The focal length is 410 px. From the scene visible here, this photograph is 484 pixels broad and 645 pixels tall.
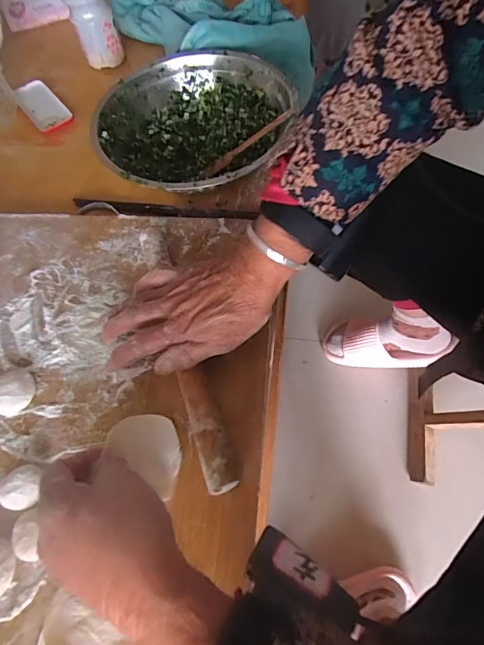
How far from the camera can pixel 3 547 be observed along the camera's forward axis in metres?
0.325

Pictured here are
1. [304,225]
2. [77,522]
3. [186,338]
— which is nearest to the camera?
[77,522]

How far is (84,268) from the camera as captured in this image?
443 mm

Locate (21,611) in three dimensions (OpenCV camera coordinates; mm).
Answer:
(-155, 202, 315)

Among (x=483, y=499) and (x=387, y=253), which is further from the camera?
(x=483, y=499)

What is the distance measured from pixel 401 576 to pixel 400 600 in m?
0.098

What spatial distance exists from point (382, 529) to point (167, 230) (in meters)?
0.604

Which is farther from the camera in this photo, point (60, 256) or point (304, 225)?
point (60, 256)

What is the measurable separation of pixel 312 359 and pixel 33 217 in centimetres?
57.3

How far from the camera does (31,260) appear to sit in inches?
17.87

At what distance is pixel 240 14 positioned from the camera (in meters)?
0.553

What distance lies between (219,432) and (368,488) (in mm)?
510

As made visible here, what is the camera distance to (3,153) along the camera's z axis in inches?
22.45

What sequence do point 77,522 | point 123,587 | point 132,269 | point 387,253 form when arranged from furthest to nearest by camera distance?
point 387,253
point 132,269
point 77,522
point 123,587

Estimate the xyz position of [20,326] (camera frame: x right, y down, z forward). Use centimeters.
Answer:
(-22.0, 0.2, 41.8)

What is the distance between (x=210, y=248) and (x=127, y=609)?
1.035 ft

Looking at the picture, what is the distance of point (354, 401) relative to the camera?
80.7 centimetres

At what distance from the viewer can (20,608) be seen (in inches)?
12.40

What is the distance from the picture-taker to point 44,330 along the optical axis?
0.413 metres

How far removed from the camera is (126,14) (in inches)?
25.92

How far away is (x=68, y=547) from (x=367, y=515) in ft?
1.966

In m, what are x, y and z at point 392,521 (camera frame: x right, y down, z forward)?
(0.254, 0.330, 0.709)

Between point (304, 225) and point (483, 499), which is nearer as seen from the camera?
point (304, 225)
